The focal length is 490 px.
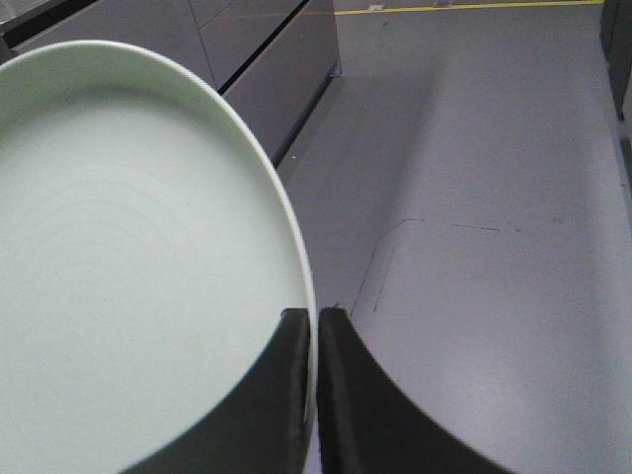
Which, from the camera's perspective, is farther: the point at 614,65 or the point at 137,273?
the point at 614,65

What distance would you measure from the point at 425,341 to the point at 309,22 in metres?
1.487

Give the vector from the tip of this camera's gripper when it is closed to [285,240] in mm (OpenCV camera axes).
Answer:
(-9, -24, 33)

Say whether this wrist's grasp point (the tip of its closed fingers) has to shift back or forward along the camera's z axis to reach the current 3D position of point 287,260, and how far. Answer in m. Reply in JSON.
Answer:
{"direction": "forward", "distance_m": 0.033}

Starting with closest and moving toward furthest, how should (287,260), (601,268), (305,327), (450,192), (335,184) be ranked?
(305,327) → (287,260) → (601,268) → (450,192) → (335,184)

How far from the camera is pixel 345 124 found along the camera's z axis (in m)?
2.236

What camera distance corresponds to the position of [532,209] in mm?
1630

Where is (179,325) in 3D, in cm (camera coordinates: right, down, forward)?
(-4.3, 3.3, 15.7)

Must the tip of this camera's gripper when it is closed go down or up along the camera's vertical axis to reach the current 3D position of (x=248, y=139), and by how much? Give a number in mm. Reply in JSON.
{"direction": "up", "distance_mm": 55}

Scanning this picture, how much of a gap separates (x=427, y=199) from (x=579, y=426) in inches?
34.10

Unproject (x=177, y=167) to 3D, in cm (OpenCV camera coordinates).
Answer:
(-4.6, -1.8, 16.4)

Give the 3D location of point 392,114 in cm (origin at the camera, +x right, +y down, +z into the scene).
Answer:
(36.1, -49.2, 224.2)

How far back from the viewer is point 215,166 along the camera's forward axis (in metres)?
0.161

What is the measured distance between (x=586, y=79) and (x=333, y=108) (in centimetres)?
114.4

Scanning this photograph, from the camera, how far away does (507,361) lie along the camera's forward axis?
1223 millimetres

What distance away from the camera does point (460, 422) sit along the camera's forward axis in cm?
112.5

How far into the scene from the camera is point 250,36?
1.657m

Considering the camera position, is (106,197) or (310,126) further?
(310,126)

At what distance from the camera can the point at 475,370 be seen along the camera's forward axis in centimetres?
121.7

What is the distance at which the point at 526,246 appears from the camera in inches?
59.39

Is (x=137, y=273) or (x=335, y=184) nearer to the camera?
(x=137, y=273)

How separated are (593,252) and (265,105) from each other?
119.1 cm

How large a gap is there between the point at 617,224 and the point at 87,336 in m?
1.694

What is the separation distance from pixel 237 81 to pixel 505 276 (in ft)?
3.399

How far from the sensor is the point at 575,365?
119.1 cm

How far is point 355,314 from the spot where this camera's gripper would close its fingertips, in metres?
1.314

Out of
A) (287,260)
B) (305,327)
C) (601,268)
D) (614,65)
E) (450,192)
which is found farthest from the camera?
(614,65)
